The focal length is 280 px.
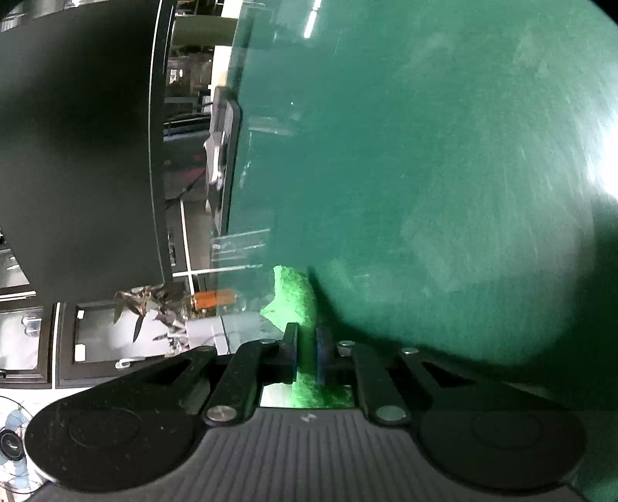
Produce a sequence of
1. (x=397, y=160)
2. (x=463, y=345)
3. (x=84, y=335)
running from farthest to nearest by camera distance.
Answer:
1. (x=84, y=335)
2. (x=397, y=160)
3. (x=463, y=345)

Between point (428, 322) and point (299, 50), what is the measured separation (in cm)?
20.9

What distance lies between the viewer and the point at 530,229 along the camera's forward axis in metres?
0.066

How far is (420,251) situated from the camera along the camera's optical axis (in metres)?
0.111

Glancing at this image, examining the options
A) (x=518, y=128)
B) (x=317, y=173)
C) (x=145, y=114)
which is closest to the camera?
(x=518, y=128)

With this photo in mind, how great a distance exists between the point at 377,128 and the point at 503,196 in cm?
7.1

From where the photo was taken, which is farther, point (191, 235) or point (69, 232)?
point (191, 235)

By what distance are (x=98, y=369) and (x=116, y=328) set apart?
289mm

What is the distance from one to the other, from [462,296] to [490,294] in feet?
0.041

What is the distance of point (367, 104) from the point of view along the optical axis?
126mm

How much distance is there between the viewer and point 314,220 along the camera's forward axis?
0.191 m

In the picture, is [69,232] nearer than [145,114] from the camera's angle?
No

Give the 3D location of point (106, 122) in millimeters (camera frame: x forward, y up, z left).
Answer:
(285, 189, 268)

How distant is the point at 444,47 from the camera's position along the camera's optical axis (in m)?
0.077

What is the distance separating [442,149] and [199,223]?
2105 mm

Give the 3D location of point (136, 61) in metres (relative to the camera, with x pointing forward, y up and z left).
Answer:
(0.244, 0.250, 0.210)

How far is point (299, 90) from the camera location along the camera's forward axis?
0.188 metres

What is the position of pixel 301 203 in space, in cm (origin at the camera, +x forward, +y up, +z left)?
(20.7, 4.3, 0.3)

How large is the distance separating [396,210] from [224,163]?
0.329m

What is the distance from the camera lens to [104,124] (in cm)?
28.4

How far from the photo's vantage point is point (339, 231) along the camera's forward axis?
0.543ft

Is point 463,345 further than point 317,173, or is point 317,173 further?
point 317,173

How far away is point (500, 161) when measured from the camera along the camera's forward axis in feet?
0.236
